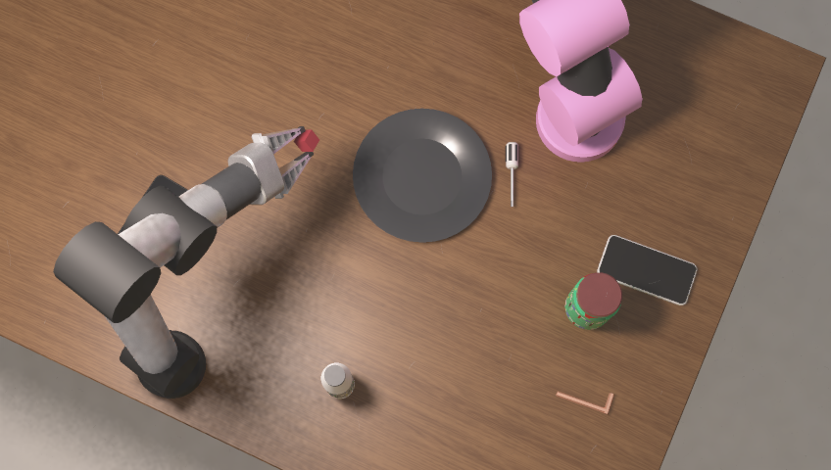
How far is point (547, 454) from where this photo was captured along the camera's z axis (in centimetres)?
170.4

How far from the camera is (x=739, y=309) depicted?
103.36 inches

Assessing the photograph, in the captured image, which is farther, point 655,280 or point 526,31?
point 655,280

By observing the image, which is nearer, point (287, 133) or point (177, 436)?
point (287, 133)

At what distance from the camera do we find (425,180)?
179.8 centimetres

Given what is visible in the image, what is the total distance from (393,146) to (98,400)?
115.5 cm

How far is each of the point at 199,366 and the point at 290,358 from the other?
140mm

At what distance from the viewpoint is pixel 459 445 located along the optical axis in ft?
5.600

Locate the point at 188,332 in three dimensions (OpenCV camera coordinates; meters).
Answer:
(-0.354, 0.152, 1.744)

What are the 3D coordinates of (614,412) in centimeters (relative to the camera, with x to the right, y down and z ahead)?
(30.7, 27.4, 171.9)

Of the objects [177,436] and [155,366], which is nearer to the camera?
[155,366]

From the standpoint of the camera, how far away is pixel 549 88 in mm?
1675

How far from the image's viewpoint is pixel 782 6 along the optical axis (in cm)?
280.1

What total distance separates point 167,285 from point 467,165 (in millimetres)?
514

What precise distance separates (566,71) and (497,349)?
440 millimetres

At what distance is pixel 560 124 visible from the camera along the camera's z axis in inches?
67.85

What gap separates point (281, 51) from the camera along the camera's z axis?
6.072 ft
